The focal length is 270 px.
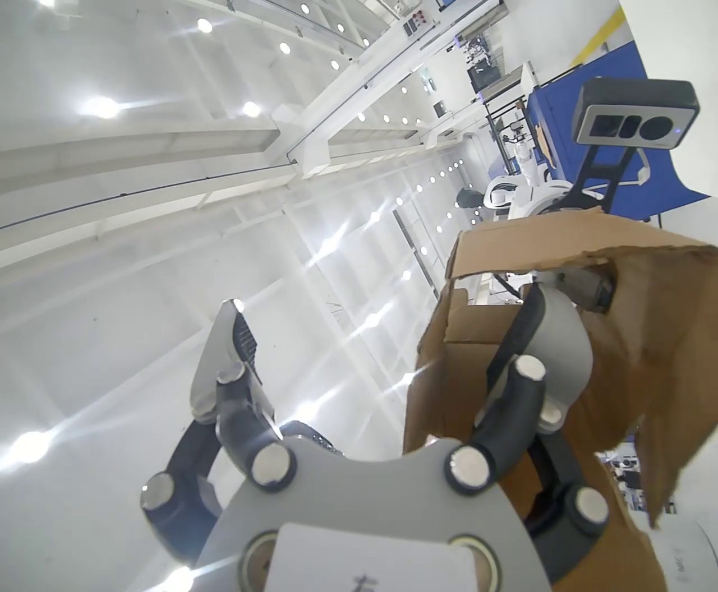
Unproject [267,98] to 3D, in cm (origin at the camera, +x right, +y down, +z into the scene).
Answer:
(-161.9, -286.8, 402.5)

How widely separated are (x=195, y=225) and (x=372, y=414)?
12.661 ft

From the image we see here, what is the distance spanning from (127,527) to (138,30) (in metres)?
5.116

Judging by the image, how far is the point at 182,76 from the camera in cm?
298.1

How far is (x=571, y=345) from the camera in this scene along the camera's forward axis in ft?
0.270

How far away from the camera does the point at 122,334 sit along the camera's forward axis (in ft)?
8.216

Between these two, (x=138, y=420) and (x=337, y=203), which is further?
(x=337, y=203)

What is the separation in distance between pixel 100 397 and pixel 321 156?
4370 mm

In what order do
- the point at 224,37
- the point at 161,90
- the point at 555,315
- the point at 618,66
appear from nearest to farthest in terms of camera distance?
the point at 555,315 → the point at 618,66 → the point at 161,90 → the point at 224,37

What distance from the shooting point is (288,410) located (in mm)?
3572

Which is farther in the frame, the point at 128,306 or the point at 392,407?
the point at 392,407

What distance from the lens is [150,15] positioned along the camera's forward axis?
8.829 ft

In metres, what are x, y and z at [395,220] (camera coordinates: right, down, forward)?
(0.610, -1.470, 6.369)

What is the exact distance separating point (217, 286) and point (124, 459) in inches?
80.03

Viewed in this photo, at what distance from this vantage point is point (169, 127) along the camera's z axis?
2828 mm

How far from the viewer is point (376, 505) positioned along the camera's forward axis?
52 mm

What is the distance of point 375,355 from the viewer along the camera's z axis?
4770mm
